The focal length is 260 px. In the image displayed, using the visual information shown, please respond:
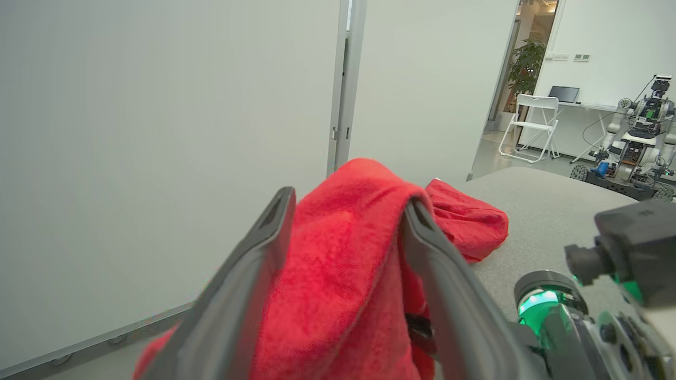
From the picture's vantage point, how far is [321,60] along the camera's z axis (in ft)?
2.123

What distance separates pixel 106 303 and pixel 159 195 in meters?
0.255

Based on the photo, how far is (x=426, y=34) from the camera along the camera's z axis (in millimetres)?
855

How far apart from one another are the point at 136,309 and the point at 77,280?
14.0cm

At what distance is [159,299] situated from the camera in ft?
1.891

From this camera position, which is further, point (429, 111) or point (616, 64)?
point (616, 64)

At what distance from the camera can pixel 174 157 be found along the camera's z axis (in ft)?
1.654

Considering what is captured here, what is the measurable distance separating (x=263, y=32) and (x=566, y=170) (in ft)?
12.136

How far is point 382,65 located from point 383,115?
0.154 m

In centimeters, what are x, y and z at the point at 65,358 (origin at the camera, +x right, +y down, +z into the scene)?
(-60.5, 39.5, 51.7)

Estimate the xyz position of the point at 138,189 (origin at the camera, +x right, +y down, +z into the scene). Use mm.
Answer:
(-383, 17, 482)

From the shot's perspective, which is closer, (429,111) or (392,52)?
(392,52)

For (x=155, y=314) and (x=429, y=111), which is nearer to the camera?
(x=155, y=314)

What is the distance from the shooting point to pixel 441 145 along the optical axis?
1158mm

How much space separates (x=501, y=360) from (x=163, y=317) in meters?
0.767

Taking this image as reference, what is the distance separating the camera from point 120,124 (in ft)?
1.419

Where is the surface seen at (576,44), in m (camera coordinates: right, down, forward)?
(2.779, -1.597, 2.856)

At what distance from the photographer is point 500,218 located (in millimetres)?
410

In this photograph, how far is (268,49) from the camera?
552 mm

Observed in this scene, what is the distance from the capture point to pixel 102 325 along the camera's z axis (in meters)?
0.513

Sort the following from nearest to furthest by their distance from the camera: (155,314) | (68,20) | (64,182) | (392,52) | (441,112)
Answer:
(68,20), (64,182), (155,314), (392,52), (441,112)

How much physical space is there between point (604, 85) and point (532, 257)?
3691mm

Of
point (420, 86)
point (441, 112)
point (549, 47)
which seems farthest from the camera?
point (549, 47)
